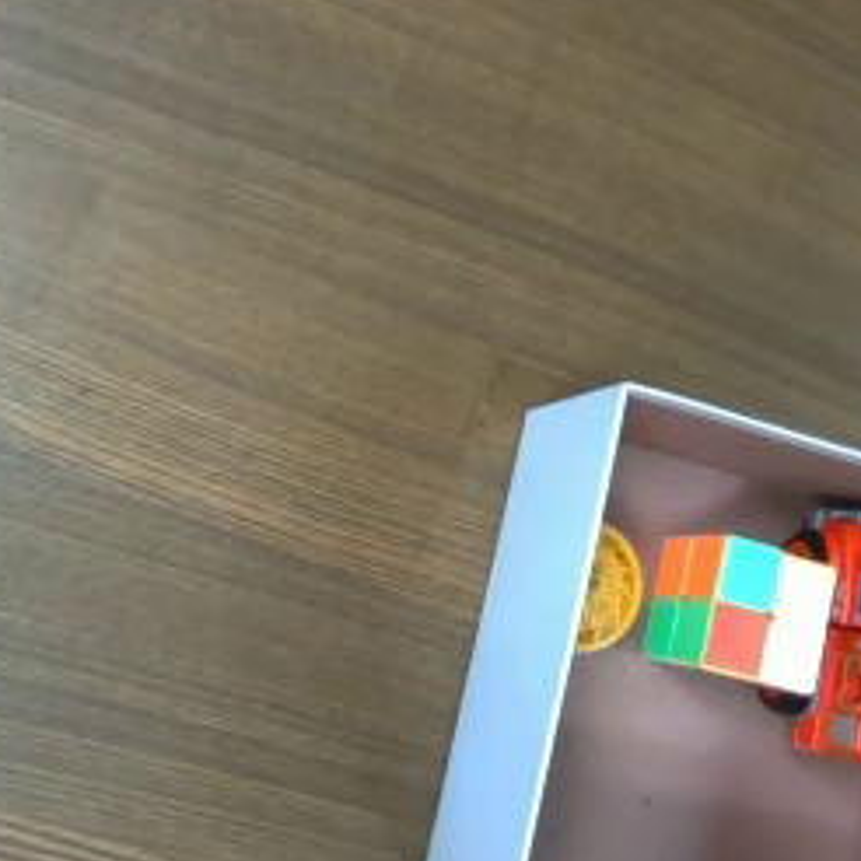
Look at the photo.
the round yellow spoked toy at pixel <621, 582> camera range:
45 centimetres
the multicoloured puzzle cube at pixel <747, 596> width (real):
7 centimetres
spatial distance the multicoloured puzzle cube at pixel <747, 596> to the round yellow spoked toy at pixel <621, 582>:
5 centimetres
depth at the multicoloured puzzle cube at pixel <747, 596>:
42 centimetres
